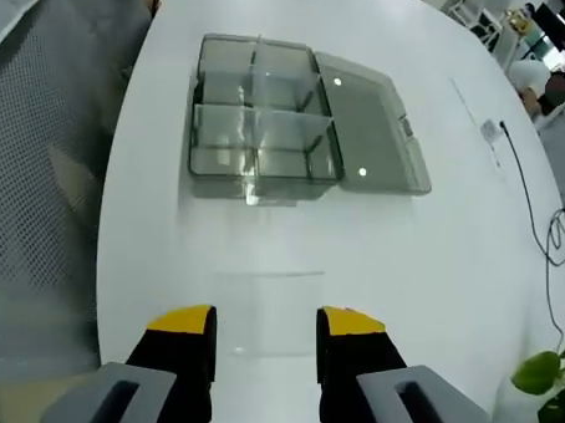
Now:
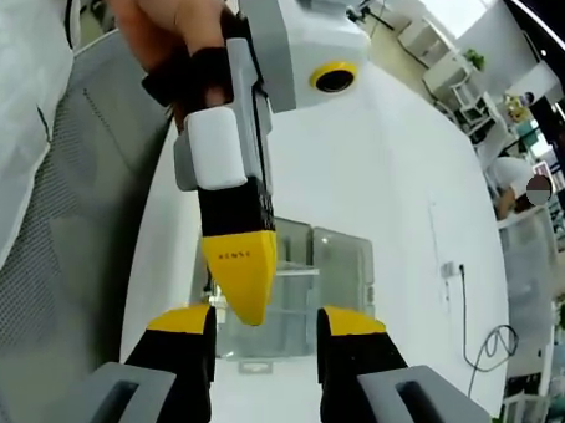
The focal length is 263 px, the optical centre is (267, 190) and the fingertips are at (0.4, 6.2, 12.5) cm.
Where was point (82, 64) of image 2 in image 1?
out of view
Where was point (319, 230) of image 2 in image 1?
[327, 67]
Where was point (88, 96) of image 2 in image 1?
out of view
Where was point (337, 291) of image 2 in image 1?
[363, 125]
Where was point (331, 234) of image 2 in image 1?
[344, 75]
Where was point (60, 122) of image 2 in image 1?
out of view
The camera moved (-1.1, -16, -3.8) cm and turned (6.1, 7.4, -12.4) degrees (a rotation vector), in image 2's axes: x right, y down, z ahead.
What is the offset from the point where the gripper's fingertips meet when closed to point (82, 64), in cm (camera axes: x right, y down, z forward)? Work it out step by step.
Same point in image 1: out of view, so can't triangulate
Depth by eye ≈ 17.3 cm
Right of the camera ≈ -16.6 cm
Down from the camera ≈ -11.4 cm
From the fingertips = (right, down, depth) - fingertips = (-16.6, -11.4, 17.3) - (0.4, 6.2, 12.5) = (-17.0, -17.6, 4.8) cm
Is that point where the fingertips would close? no
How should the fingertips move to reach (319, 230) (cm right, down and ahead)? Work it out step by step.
Same point in image 1: (327, 67)
Lens distortion: too large to triangulate
Depth by eye ≈ 33.1 cm
Right of the camera ≈ 6.6 cm
Down from the camera ≈ 5.2 cm
From the fingertips = (right, down, depth) - fingertips = (6.6, 5.2, 33.1) - (0.4, 6.2, 12.5) = (6.2, -1.0, 20.6) cm
Is that point where the fingertips would close? no
